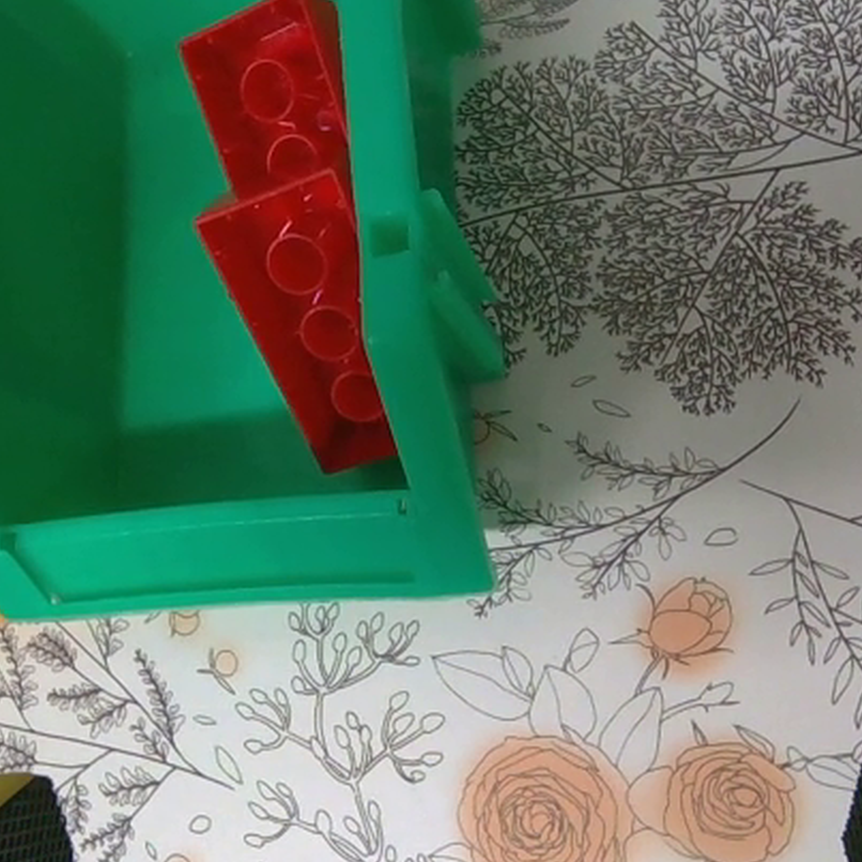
Taken left-right from the claw, the green bin seen at <185, 555> is located 2.2 inches to the left.
Only counting the approach direction, the green bin seen at <185, 555> is forward of the fingertip plane by 3.4 inches.
